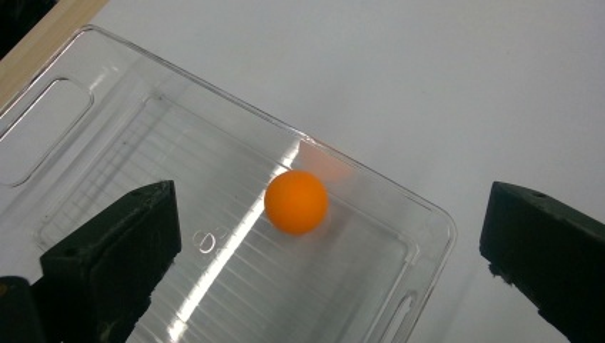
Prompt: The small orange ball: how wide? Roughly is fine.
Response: 4 cm

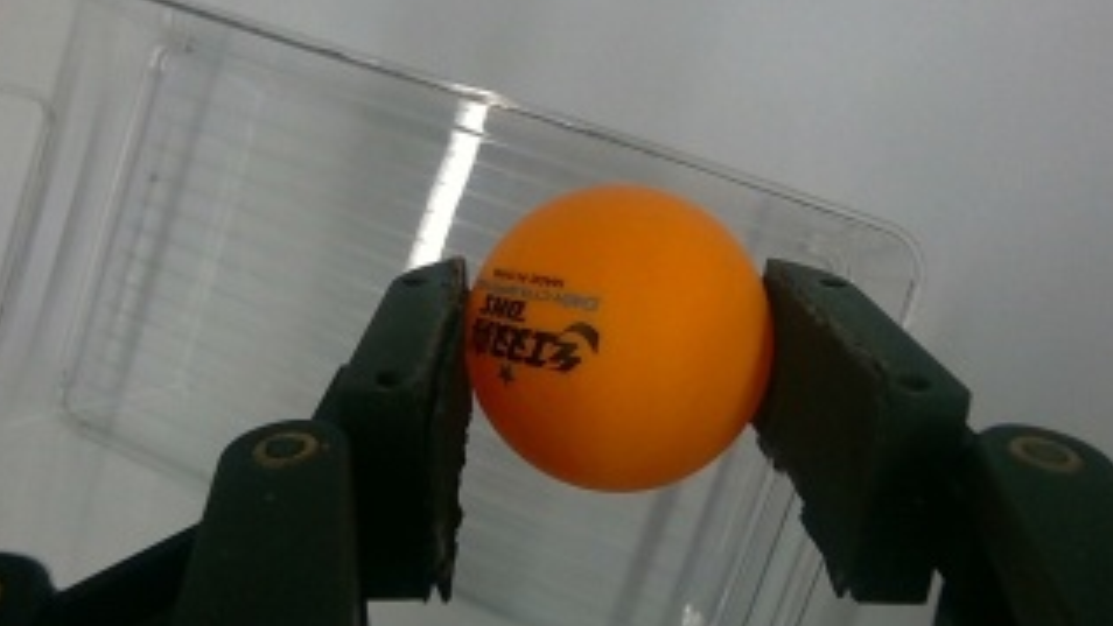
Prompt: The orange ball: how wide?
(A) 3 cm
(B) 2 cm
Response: A

